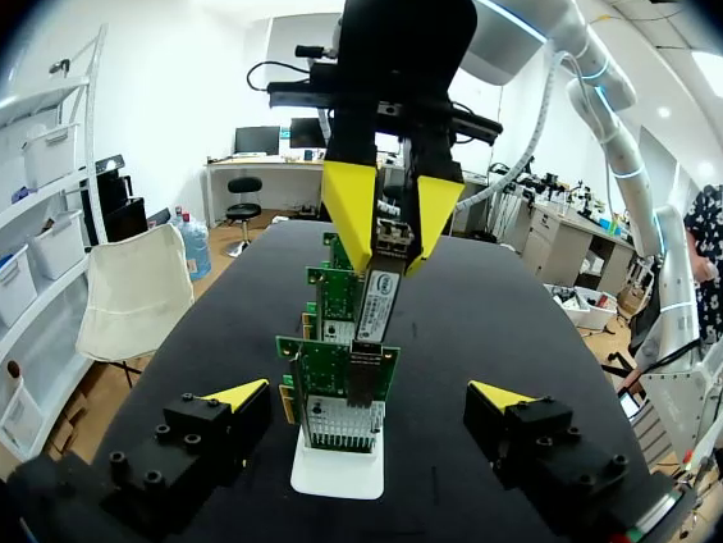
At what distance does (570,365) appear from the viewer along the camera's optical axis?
312 millimetres

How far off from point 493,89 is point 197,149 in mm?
3210

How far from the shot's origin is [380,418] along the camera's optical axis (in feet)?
0.513

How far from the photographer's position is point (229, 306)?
0.384m

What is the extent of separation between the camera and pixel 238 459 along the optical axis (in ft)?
0.214

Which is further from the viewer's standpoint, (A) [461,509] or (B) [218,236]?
(B) [218,236]

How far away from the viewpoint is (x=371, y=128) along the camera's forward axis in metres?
0.131

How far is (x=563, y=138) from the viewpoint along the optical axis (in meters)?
2.239

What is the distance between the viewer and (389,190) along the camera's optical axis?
2.397 meters

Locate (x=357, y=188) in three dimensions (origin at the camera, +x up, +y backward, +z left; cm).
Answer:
(3.7, -11.8, 0.2)

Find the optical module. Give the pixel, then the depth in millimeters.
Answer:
(379,300), 113 millimeters

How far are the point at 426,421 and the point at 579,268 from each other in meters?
2.158

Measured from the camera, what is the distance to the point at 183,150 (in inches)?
76.87

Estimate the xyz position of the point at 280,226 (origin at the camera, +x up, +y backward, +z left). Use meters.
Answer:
(0.124, -0.701, 0.218)

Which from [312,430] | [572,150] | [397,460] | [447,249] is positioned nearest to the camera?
[312,430]

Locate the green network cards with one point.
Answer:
(330,364)

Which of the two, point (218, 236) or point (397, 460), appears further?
point (218, 236)

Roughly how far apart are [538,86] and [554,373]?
3400mm

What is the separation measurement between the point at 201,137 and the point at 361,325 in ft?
9.730
